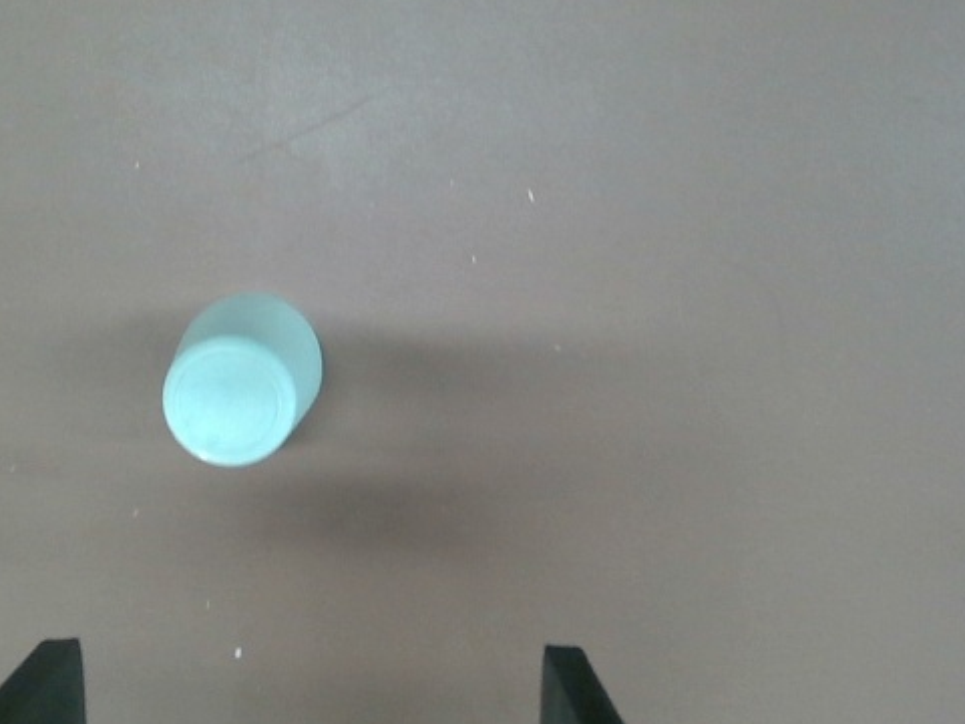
<question>how much the gripper must go left-right, up-down and front-back for touching the light blue tapered cup (cm)?</question>
<answer>left: 4.1 cm, up: 4.2 cm, forward: 16.6 cm</answer>
